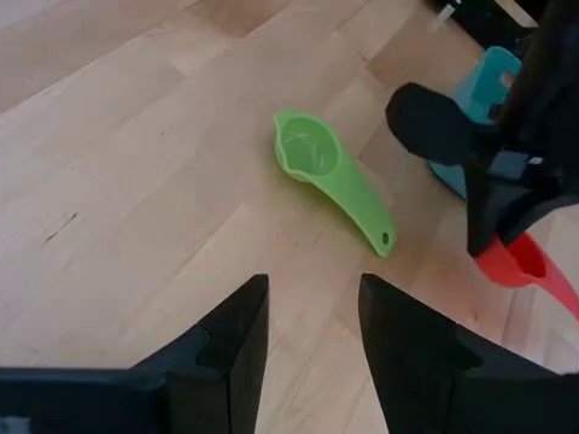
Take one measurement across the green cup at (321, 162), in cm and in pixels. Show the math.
Physical size ≈ 12.9 cm
Edge pixels: (274, 120), (396, 228)
Size in pixels = sqrt((396 - 274)^2 + (228 - 120)^2) = 163 px
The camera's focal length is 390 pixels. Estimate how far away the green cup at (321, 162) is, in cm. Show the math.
Depth = focal length * physical size / size in pixels = 390 * 12.9 / 163 = 30.9 cm
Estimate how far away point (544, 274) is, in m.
0.294
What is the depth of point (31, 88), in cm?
24.2
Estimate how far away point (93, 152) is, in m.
0.243
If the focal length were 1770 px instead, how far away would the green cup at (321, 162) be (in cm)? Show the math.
Depth = focal length * physical size / size in pixels = 1770 * 12.9 / 163 = 140.1 cm
